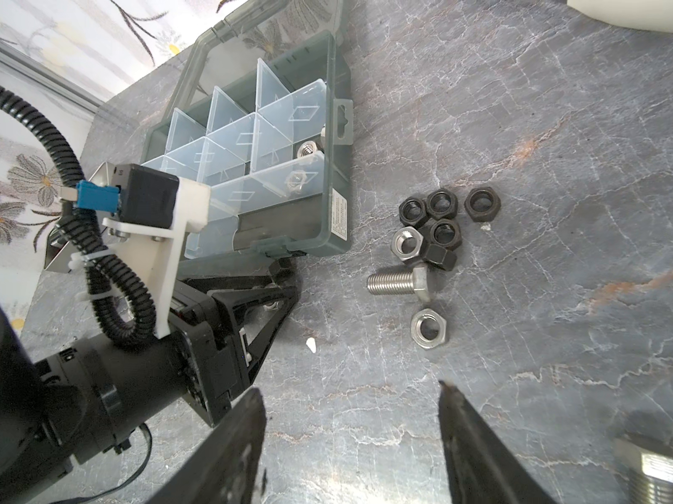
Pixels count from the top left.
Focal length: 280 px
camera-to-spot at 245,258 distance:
255 millimeters
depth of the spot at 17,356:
119 millimeters
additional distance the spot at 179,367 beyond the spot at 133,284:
27 millimeters
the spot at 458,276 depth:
199 millimeters
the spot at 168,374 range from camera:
179 millimeters
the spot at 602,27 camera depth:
186 millimeters
